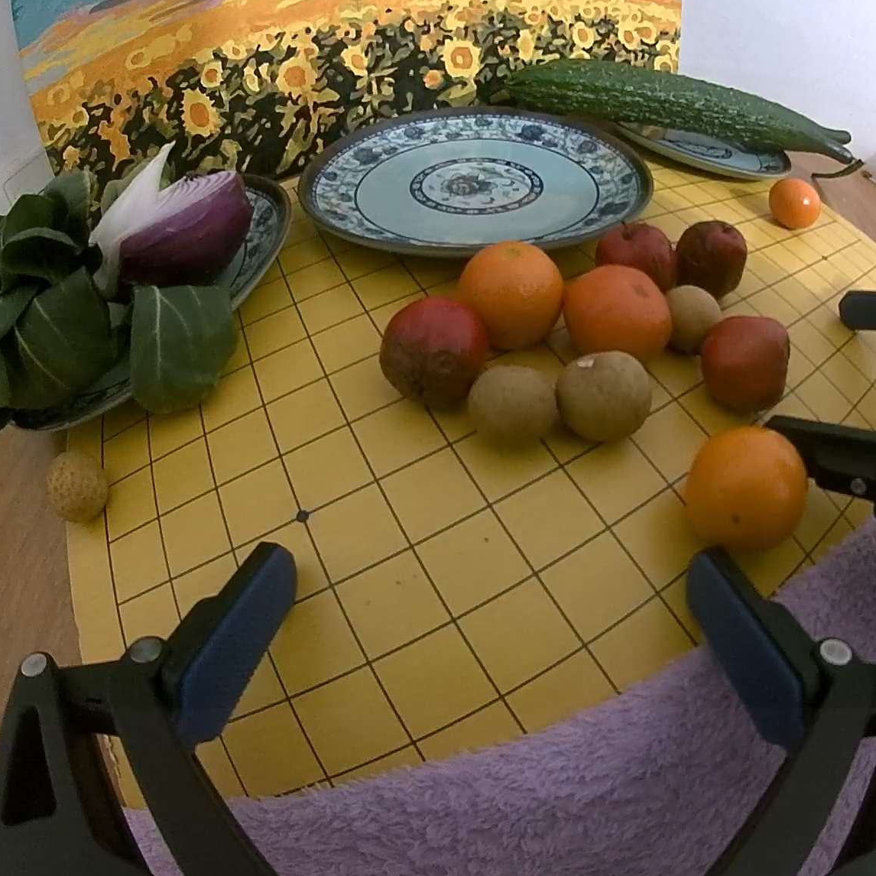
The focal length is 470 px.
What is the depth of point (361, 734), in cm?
8.8
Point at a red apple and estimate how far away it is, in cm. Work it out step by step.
Position in the image: (435, 345)
Opposite edges: (414, 399), (454, 299)
Size in pixels = sqrt((454 - 414)^2 + (399 - 299)^2) = 108 px
Actual size ≈ 3.1 cm
Depth = focal length * actual size / size in pixels = 470 * 3.1 / 108 = 13.5 cm
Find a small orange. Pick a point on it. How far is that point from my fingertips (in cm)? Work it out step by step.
Where the fingertips would meet: at (488, 537), depth ≈ 13.1 cm
Small orange: at (511, 282), depth ≈ 13.7 cm
Ahead = object depth - fingertip depth = 13.7 - 13.1 = 0.6 cm
Right of the fingertips ≈ 0.7 cm
Down from the fingertips ≈ -7.5 cm
Distance = sqrt(ahead^2 + right^2 + down^2) = sqrt(0.6^2 + 0.7^2 + (-7.5)^2) = 7.6 cm
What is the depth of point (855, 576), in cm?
10.1
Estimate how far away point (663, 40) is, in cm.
28.7
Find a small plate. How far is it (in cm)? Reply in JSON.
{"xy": [448, 182], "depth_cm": 22.0}
